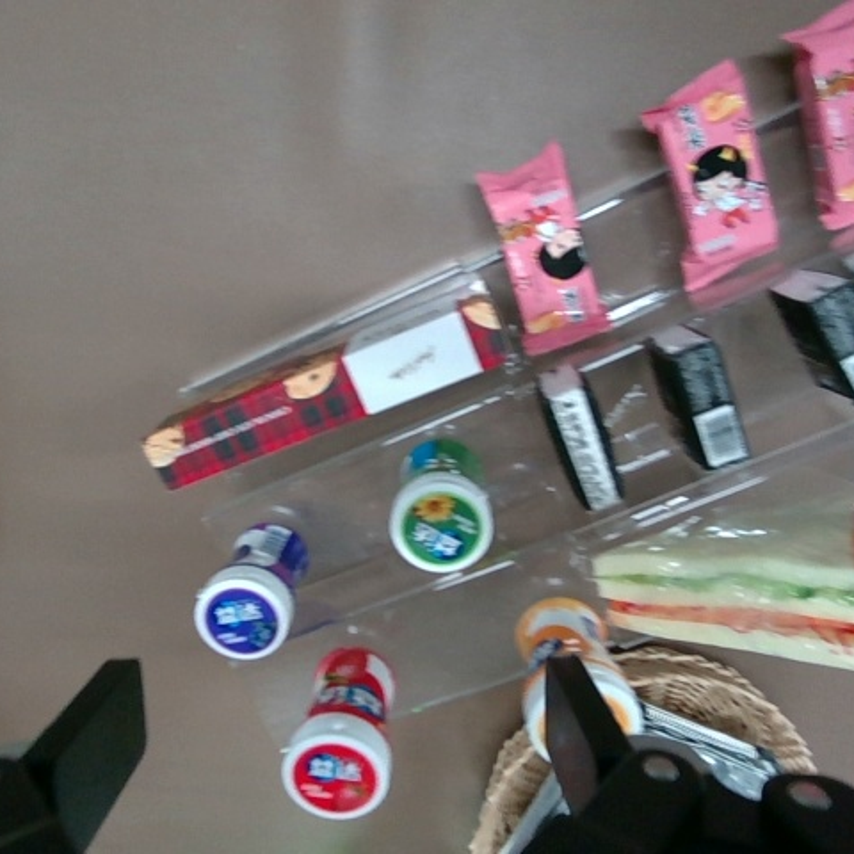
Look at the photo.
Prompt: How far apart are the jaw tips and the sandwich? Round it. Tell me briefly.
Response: About 10 in.

